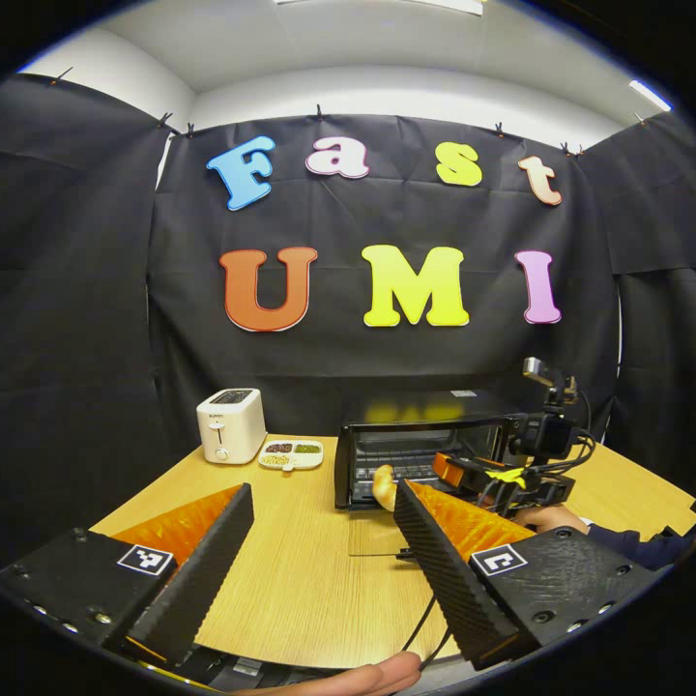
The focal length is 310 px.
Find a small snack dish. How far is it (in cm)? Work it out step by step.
Location: (288, 455)
Endpoints: (259, 455), (323, 455)
Apparent span = 323 - 259 = 64 px
True span ≈ 14.4 cm
Distance = focal length · true span / apparent span = 310 · 14.4 / 64 = 69.8 cm
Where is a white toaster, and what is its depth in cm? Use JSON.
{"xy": [228, 414], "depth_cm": 59.9}
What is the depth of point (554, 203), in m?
0.827
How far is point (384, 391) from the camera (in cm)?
89.3
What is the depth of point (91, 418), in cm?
64.4
